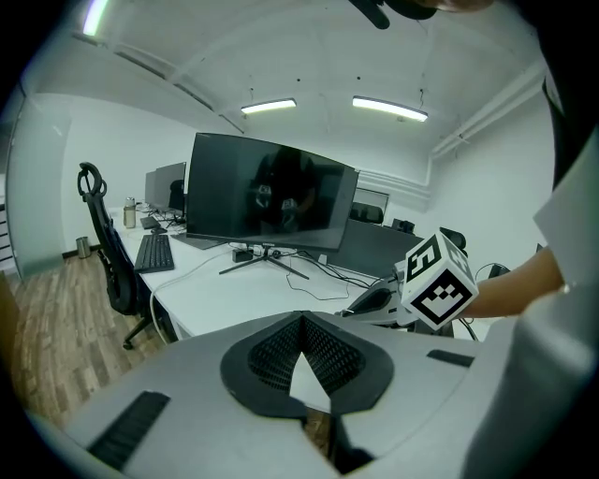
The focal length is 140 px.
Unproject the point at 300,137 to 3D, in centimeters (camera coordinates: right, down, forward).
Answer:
(4.5, -265.3, 317.4)

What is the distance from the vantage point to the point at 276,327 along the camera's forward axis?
0.269ft

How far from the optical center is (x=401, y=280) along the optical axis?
0.170m

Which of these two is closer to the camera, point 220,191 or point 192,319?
point 192,319

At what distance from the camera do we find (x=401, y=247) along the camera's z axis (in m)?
0.576

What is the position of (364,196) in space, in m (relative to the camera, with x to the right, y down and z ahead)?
(1.658, -1.117, 3.319)

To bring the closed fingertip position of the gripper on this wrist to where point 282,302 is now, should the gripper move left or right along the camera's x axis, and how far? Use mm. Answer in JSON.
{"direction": "left", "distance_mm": 56}

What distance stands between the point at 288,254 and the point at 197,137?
2.127ft

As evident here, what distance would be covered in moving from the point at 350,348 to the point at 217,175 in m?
0.528

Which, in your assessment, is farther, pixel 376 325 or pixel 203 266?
pixel 203 266

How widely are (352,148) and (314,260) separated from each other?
129.94 inches

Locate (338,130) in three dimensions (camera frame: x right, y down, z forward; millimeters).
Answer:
(941, -2658, 2833)

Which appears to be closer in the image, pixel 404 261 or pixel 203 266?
pixel 404 261

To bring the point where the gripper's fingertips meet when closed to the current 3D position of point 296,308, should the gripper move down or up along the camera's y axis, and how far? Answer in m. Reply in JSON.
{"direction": "down", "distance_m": 0.135}

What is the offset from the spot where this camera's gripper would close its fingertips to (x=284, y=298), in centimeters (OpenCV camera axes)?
(-5.0, 12.0, 29.3)

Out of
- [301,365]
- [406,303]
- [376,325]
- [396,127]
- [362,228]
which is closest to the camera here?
[406,303]

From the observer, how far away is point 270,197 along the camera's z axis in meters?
0.475

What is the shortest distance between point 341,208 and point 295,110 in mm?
3644

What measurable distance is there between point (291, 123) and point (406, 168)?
3.093 m

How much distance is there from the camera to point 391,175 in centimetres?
249.0

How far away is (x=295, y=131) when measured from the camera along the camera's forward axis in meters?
3.174

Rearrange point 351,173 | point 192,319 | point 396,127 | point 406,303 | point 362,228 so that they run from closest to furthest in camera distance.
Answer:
point 406,303 < point 192,319 < point 351,173 < point 362,228 < point 396,127

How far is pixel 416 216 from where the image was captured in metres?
2.799

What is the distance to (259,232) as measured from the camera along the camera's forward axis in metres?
0.508

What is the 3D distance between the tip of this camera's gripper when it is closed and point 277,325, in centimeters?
3.3

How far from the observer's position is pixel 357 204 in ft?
4.365

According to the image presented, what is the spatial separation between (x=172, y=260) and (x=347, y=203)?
71.9 centimetres
